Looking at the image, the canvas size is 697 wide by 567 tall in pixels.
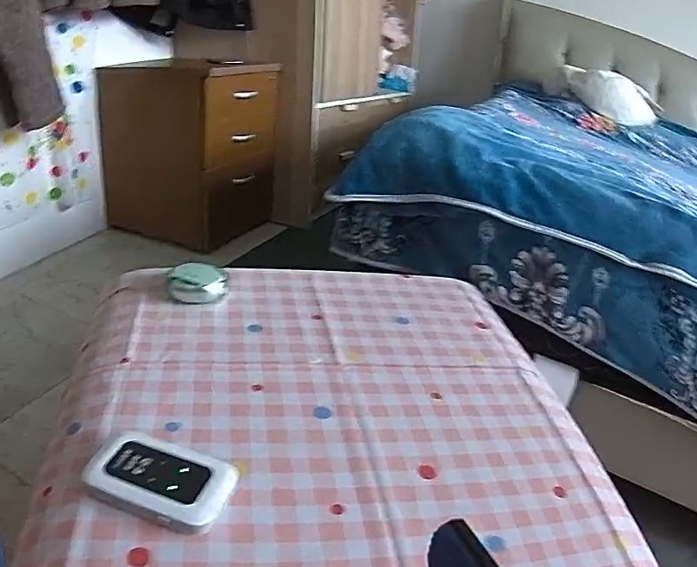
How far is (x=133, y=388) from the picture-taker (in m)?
0.402

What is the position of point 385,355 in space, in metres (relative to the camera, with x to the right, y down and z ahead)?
(0.036, 0.067, 0.506)

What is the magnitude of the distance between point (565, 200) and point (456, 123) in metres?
0.193

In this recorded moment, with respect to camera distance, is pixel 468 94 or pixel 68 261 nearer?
pixel 68 261

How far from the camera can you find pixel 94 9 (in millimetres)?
1285

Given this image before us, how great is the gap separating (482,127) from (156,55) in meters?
1.388

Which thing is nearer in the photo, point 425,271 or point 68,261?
point 425,271

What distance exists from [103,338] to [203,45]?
158.4cm

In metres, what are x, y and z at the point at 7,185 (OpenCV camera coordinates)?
(-0.950, -0.327, 1.294)

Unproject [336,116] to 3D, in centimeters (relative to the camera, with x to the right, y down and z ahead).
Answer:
(-1.8, -60.4, 187.5)

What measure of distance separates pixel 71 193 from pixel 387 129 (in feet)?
3.986

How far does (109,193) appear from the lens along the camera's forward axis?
1679mm

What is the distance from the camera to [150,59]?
170.3 cm

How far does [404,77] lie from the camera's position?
257.2 cm

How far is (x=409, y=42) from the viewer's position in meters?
2.488

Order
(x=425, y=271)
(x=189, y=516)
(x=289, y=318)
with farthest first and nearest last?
1. (x=425, y=271)
2. (x=289, y=318)
3. (x=189, y=516)

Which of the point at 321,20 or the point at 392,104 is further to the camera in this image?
the point at 392,104

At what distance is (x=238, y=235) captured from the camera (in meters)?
1.752

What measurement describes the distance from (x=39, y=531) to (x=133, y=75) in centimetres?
151.3

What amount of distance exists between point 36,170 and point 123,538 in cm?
145.2

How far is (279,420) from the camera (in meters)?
0.397

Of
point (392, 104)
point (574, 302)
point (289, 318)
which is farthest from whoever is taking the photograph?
point (392, 104)

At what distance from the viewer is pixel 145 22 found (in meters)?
1.590
